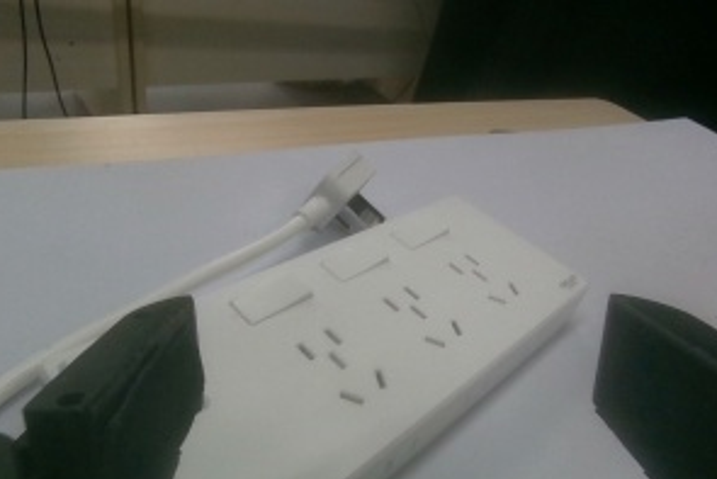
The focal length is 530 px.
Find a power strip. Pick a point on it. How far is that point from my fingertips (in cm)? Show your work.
Where the fingertips would meet: at (392, 327), depth ≈ 11.4 cm
Power strip: at (363, 339), depth ≈ 19.1 cm
Ahead = object depth − fingertip depth = 19.1 − 11.4 = 7.7 cm
Right of the fingertips ≈ -0.4 cm
Down from the fingertips ≈ 1.0 cm
Total distance = √(ahead² + right² + down²) = √(7.7² + (-0.4)² + 1.0²) = 7.8 cm
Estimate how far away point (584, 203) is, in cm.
36.8
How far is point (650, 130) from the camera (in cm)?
52.2
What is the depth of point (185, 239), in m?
0.252
